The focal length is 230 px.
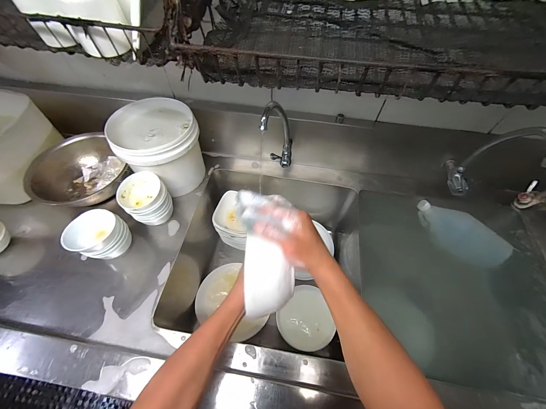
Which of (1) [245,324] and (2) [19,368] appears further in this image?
(1) [245,324]

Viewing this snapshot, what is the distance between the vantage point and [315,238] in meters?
0.34

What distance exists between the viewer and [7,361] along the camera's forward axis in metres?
0.47

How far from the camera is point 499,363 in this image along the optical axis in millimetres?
531

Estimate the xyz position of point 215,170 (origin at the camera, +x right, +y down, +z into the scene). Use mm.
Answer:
(-191, -113, 780)

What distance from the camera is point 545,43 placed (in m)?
0.33

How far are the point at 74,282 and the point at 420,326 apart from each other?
901mm

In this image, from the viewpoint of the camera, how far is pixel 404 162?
759 millimetres

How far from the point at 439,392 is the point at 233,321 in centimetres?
44.8

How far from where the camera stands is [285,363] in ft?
2.29

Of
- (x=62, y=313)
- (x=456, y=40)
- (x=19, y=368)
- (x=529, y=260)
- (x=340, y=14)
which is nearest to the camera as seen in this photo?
(x=456, y=40)

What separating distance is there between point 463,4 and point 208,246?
0.87 m

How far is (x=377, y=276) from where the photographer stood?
26.36 inches

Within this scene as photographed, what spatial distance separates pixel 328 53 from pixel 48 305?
0.78m

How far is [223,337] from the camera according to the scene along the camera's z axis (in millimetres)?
392

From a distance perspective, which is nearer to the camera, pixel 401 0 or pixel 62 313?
pixel 401 0

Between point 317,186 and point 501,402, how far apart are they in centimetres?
67.3

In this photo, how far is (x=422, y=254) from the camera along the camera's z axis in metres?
0.73

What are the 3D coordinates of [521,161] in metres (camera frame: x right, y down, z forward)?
(0.680, -0.118, 0.639)

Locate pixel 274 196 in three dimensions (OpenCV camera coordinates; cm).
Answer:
(0.2, -1.3, 38.3)

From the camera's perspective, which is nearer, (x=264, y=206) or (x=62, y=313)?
(x=264, y=206)

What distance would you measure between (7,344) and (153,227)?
357 mm

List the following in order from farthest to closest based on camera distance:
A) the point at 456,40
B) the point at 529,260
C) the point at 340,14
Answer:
the point at 529,260, the point at 340,14, the point at 456,40
